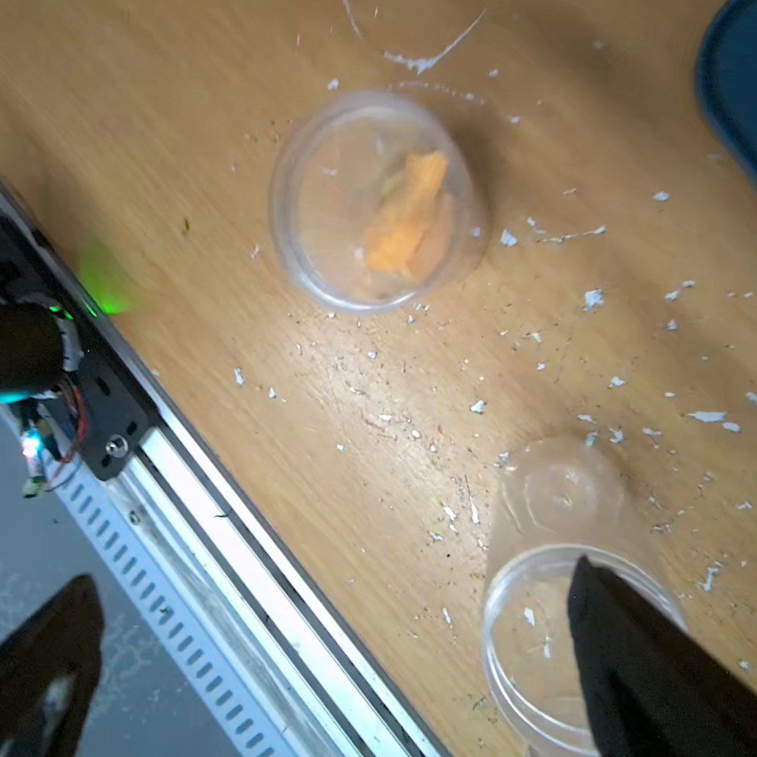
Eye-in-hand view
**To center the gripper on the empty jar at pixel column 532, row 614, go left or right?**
Right

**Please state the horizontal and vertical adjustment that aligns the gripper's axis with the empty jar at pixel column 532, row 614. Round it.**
Right 6 centimeters, down 6 centimeters

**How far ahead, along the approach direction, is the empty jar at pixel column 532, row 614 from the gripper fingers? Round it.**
Approx. 4 centimeters

